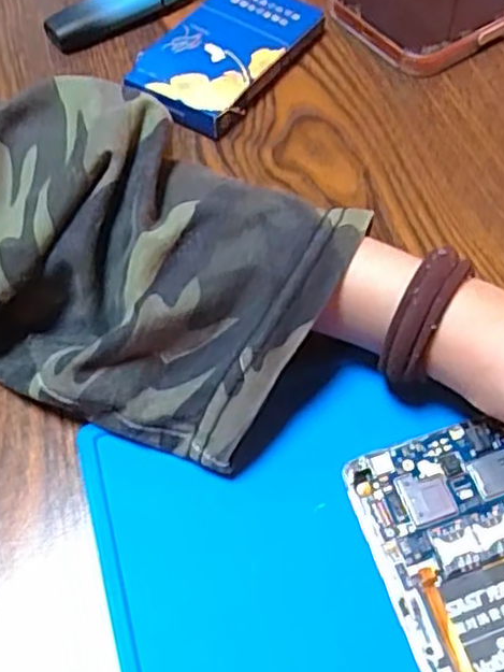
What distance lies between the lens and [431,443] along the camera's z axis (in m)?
0.250

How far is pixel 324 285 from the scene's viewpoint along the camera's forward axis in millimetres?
234

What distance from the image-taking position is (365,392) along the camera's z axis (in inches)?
10.62

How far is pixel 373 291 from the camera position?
242 mm

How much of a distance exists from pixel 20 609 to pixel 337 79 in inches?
10.99

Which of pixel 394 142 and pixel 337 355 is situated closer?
pixel 337 355

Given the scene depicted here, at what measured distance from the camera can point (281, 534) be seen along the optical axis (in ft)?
0.802

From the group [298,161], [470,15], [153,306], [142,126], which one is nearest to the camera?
[153,306]

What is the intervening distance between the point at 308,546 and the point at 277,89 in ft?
0.754

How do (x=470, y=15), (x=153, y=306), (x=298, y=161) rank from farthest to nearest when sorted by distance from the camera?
(x=470, y=15)
(x=298, y=161)
(x=153, y=306)

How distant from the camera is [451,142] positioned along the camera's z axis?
342mm

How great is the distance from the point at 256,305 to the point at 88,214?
0.064 m

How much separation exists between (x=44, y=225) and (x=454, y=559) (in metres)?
0.171

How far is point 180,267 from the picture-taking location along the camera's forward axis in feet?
0.768

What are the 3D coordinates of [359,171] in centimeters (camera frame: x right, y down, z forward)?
(5.0, -7.6, 33.3)

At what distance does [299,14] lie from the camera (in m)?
0.379

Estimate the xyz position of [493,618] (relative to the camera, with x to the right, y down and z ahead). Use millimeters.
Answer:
(74, 87, 222)

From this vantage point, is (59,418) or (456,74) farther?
(456,74)

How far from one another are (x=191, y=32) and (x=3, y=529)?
254mm

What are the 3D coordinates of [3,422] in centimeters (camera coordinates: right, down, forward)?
(-9.0, 3.1, 27.2)

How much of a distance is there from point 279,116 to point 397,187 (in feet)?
0.237

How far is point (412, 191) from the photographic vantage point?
0.326 meters
